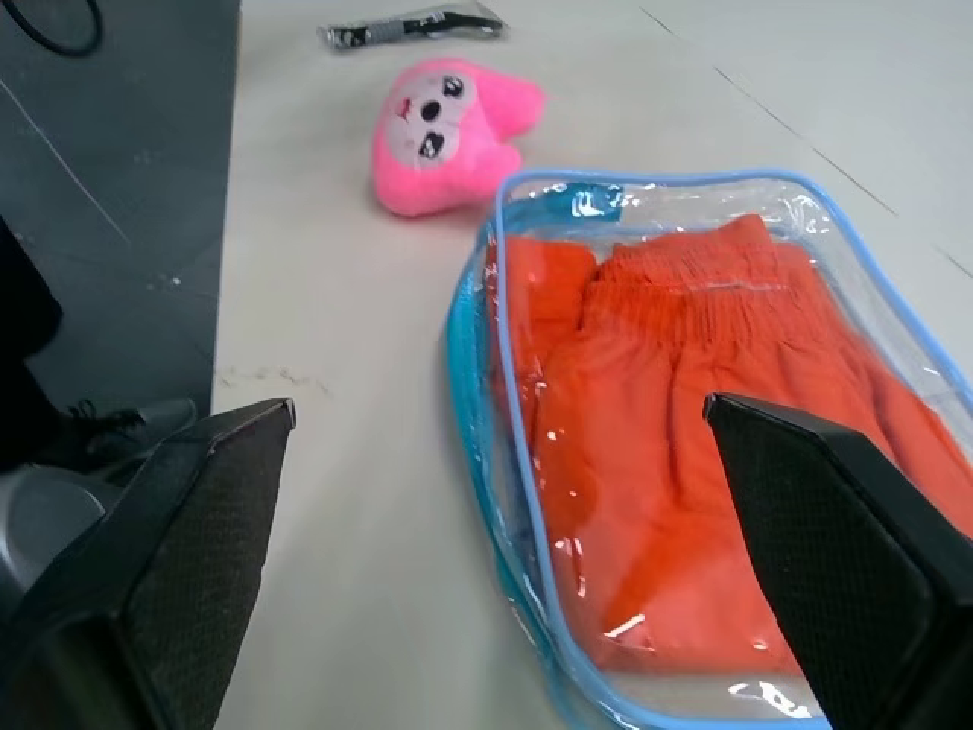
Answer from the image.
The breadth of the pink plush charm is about 8.3 centimeters.
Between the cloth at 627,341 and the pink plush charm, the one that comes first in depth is the cloth.
